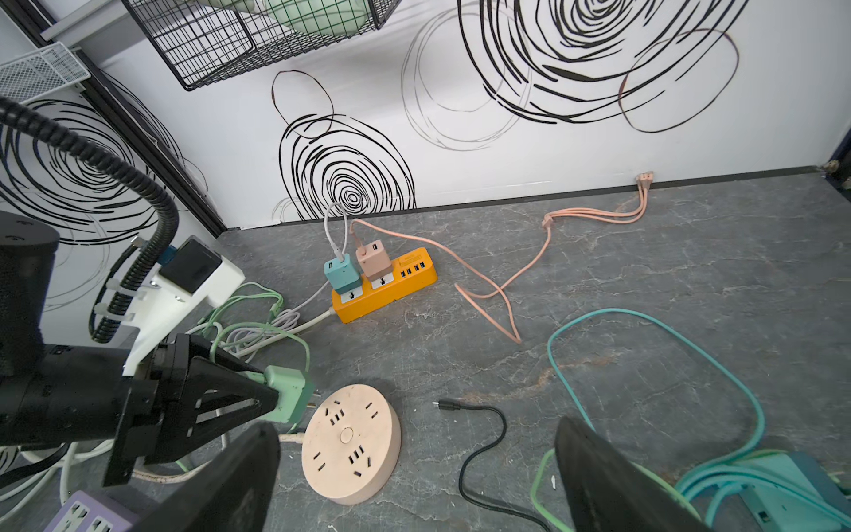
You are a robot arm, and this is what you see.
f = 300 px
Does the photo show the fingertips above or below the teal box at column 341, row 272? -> In the photo, the fingertips are below the teal box at column 341, row 272.
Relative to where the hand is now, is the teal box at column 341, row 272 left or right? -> Going by the photo, left.
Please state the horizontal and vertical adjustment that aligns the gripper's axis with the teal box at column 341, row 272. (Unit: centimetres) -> The sideways and vertical offset from the gripper's axis to the teal box at column 341, row 272 is 10.1 cm left and 11.2 cm down.
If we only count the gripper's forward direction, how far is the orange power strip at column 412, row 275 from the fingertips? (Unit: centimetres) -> 31.6 cm ahead.
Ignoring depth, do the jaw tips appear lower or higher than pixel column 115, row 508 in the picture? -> In the picture, the jaw tips appear higher than pixel column 115, row 508.
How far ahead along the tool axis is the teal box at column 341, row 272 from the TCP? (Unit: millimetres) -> Close to 310 mm.
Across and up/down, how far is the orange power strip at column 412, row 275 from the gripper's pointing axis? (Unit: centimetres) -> The gripper should go 0.1 cm left and 12.2 cm down.
